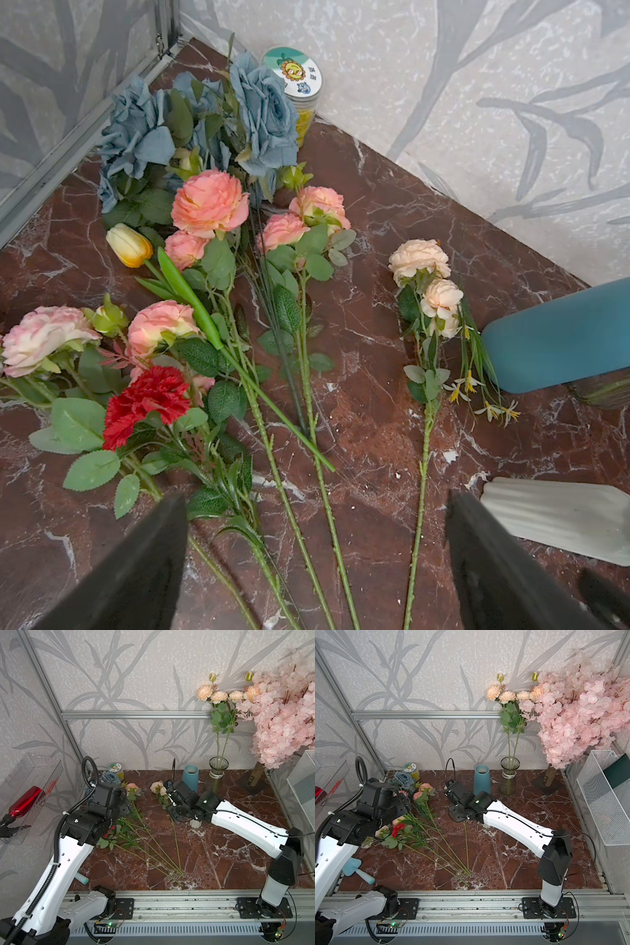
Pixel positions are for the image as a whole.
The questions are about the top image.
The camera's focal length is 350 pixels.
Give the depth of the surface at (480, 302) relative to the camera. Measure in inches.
21.1 inches
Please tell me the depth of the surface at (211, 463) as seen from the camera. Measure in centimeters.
32.2 centimeters
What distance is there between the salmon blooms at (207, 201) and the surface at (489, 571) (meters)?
0.314 meters
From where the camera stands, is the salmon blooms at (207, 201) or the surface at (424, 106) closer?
The salmon blooms at (207, 201)
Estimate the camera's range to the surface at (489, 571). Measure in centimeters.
7.1 centimeters
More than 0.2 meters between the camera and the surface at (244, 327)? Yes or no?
Yes
